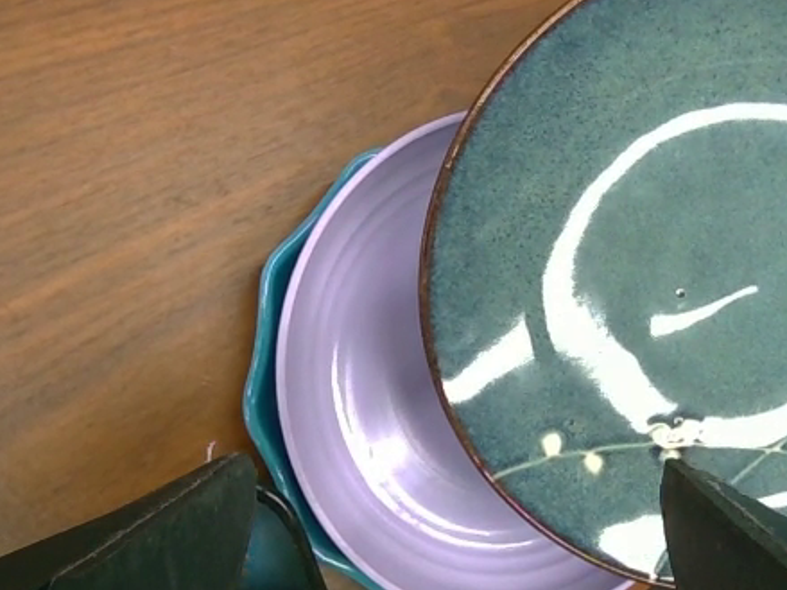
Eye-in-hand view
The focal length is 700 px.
Horizontal alignment with the pale lavender plate located at [395, 488] requires moving which way, left or right? Left.
How far apart sideways are the gripper tips and the dark teal glazed round plate located at [660, 183], and in what direction? 2.4 inches right.
Estimate how far from the lens the pale lavender plate located at [395, 488] is. 10.5 inches.
Would a 10 inches advance of the TCP along its approach vector fall short of the dark teal glazed round plate located at [660, 183]? Reply YES or NO. NO.
